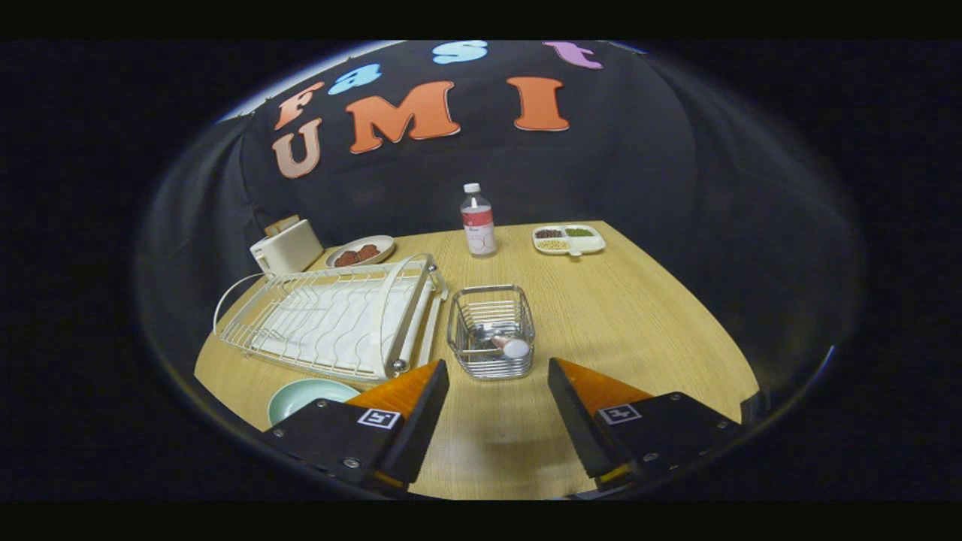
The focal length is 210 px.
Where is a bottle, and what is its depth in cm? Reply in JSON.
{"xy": [476, 207], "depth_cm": 42.0}
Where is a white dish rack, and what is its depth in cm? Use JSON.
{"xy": [328, 321], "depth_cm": 34.6}
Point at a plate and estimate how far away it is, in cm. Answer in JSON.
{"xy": [382, 241], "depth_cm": 61.4}
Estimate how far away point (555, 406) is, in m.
0.192
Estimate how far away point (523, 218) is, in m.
0.669
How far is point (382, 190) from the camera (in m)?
0.615
